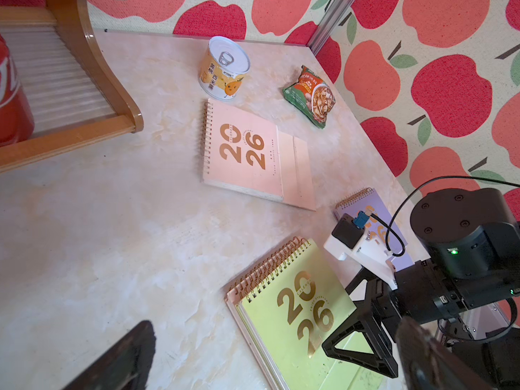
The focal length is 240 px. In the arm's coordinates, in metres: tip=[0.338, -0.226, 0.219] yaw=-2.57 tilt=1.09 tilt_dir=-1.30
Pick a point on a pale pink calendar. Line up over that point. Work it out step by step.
Pale pink calendar: at (248, 152)
Spot straight below the gripper: (174, 342)
Error right in the picture ≈ 0.065 m
Error up in the picture ≈ 0.257 m
Picture right, in the arm's axes = (cos(yaw), sin(yaw)) = (cos(-2.57), sin(-2.57)) = (-0.841, -0.541)
Picture up, in the arm's axes = (-sin(yaw), cos(yaw)) = (0.541, -0.841)
Move = error right · picture right + error up · picture up = 0.065 · (-0.841, -0.541) + 0.257 · (0.541, -0.841) = (0.084, -0.251) m
Target = tip + move = (0.338, -0.226) + (0.084, -0.251) = (0.422, -0.477) m
Distance to move = √(0.084² + (-0.251)²) = 0.265 m
Lined up to begin with (within 0.02 m)? 0.265 ≥ 0.02, so no
